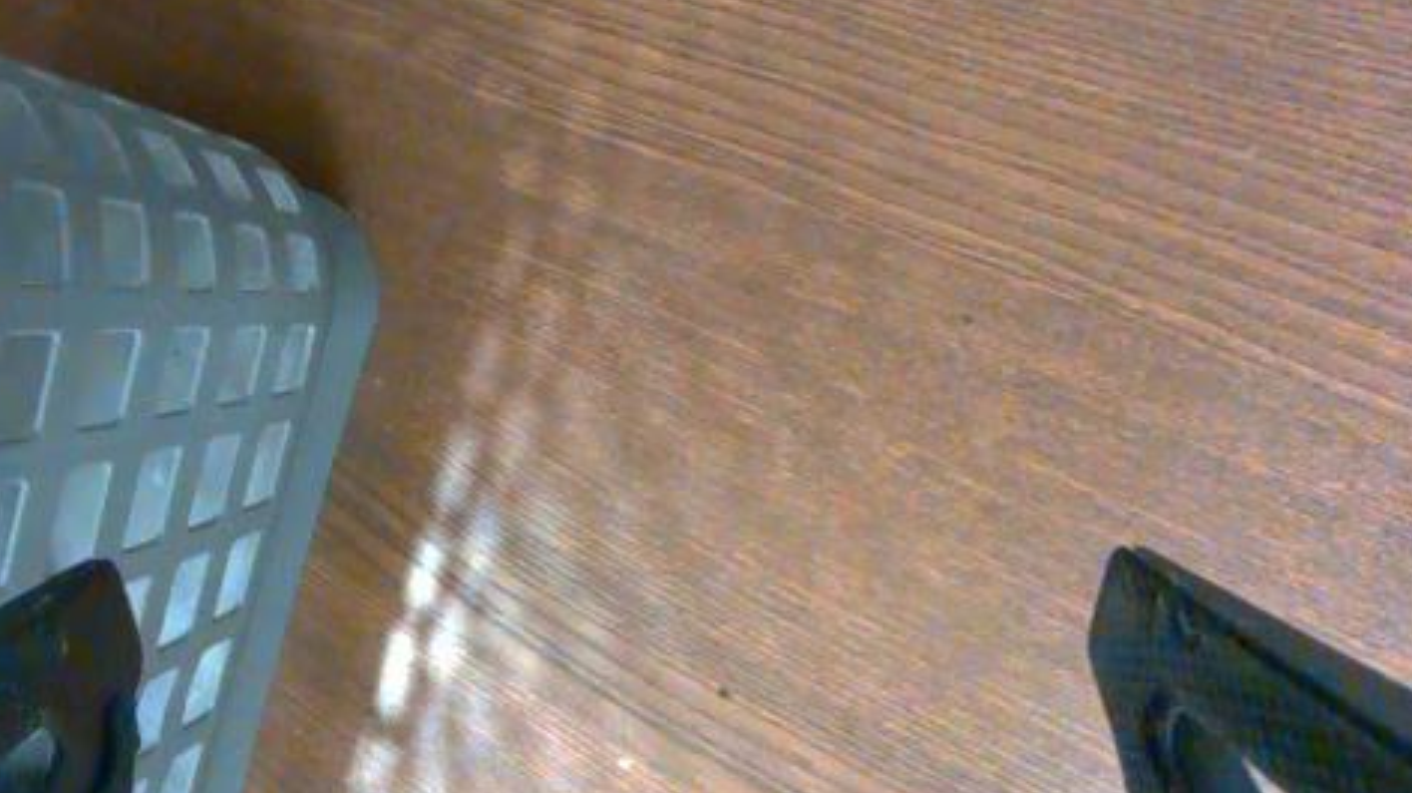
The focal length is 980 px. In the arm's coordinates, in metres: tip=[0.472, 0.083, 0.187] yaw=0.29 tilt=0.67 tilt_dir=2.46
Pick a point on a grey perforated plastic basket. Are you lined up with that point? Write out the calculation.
Grey perforated plastic basket: pixel (16, 294)
Spot straight below the gripper: (901, 441)
Gap right in the image ≈ -0.154 m
Gap up in the image ≈ 0.034 m
Image right, in the arm's axes = (cos(yaw), sin(yaw)) = (cos(0.29), sin(0.29)) = (0.958, 0.286)
Image up, in the arm's axes = (-sin(yaw), cos(yaw)) = (-0.286, 0.958)
Move = gap right · image right + gap up · image up = -0.154 · (0.958, 0.286) + 0.034 · (-0.286, 0.958) = (-0.157, -0.011) m
Goal = tip + move = (0.472, 0.083) + (-0.157, -0.011) = (0.315, 0.072) m
Length of the move = √((-0.157)² + (-0.011)²) = 0.157 m
Lined up (within 0.02 m)? 0.157 ≥ 0.02, so no
